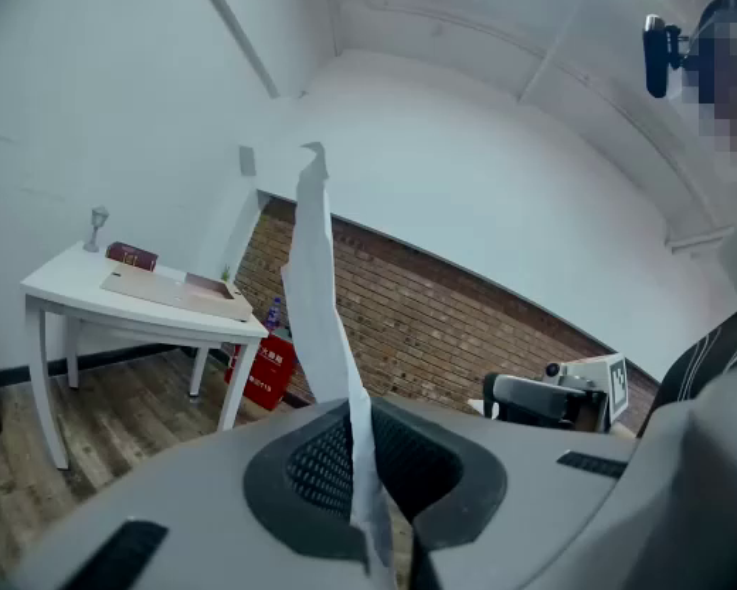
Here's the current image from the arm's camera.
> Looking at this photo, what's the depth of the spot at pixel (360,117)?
1.27 metres
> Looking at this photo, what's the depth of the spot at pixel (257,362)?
1.27 metres
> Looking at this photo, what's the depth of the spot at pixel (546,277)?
1.17 metres
